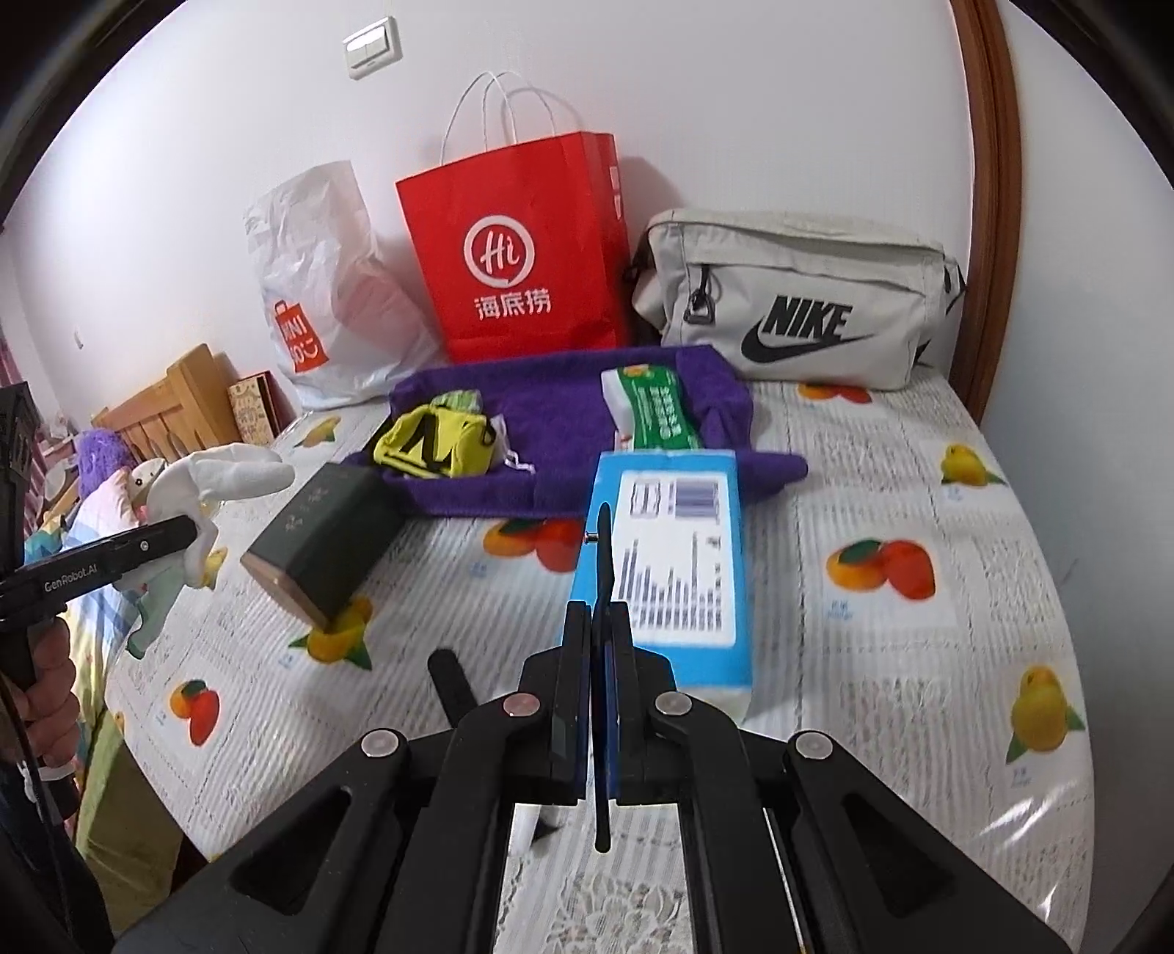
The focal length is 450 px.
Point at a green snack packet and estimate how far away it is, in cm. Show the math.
Pixel: (642, 395)
Edge pixels: (614, 420), (680, 401)
Size in pixels = √((680 − 614)² + (420 − 401)²) = 69 px
Physical size ≈ 6.0 cm
Depth = focal length × physical size / size in pixels = 450 × 6.0 / 69 = 39.1 cm
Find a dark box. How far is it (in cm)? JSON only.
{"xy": [320, 548], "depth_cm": 27.6}
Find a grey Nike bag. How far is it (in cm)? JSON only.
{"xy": [833, 299], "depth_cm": 37.0}
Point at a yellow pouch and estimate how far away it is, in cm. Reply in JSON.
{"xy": [430, 442], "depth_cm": 39.1}
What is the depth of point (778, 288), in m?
0.382
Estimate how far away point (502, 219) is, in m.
0.402
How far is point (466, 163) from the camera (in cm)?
36.5
